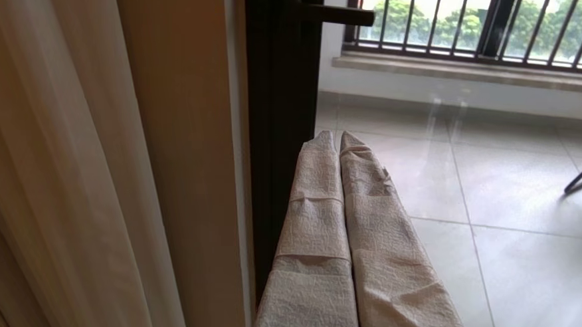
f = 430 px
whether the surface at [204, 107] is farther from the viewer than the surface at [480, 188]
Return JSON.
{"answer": false}
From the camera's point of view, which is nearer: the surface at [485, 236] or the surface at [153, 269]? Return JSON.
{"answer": "surface at [153, 269]"}
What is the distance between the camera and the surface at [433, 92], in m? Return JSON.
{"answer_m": 2.05}
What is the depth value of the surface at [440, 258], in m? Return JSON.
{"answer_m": 1.49}
